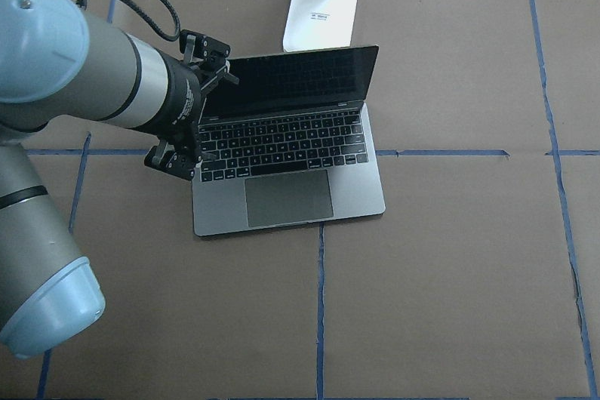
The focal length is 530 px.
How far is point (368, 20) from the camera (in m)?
1.00
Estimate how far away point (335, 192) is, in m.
0.86
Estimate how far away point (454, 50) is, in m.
0.98
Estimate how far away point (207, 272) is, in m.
0.82
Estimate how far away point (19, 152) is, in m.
0.39
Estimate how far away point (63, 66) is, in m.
0.38
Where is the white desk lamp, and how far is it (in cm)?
(321, 12), 96.9 cm
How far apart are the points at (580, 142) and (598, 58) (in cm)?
19.0
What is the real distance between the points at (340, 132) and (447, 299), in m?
0.33
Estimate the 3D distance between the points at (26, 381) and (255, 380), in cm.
33.0
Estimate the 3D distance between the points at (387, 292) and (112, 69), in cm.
54.6
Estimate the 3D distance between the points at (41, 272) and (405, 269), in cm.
53.9
